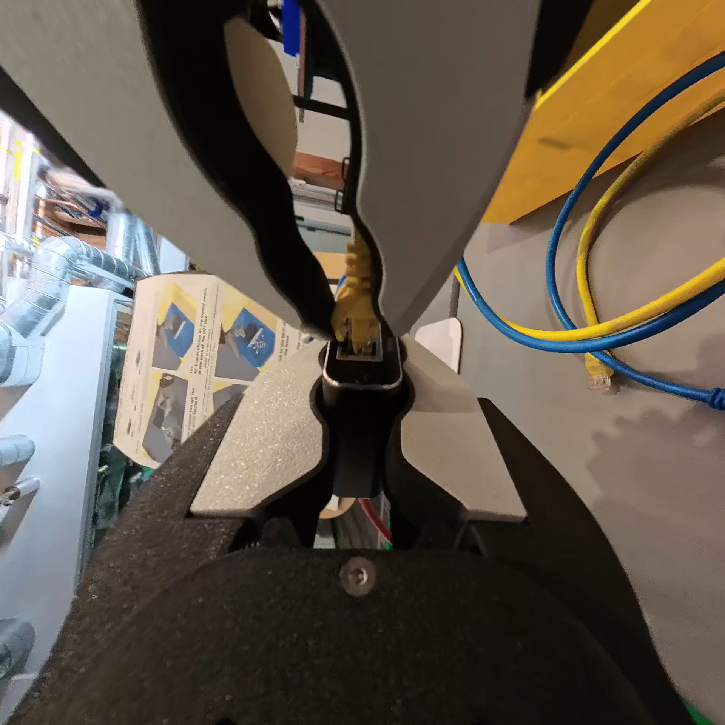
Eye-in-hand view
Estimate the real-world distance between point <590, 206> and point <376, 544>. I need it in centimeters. 333.5
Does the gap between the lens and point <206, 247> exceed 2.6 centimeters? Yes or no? Yes
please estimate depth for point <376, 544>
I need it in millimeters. 2980
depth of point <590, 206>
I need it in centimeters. 24.5
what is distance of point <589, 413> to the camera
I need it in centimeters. 22.7
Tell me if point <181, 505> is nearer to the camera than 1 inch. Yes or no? No
